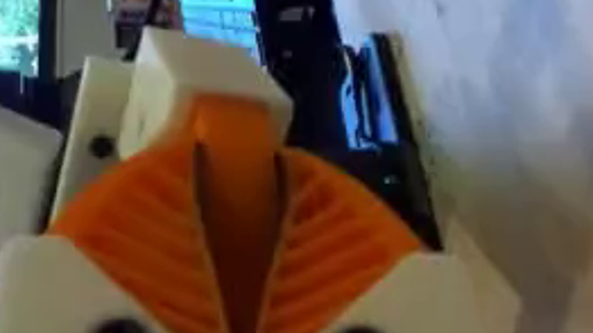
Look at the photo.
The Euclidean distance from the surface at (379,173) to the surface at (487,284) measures 9.0 cm.
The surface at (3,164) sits 28.6 cm from the camera.
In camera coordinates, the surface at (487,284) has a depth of 38.9 cm.
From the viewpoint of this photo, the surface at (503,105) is 37.2 cm away.
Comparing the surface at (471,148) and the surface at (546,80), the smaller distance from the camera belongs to the surface at (546,80).
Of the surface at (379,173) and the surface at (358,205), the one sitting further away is the surface at (379,173).
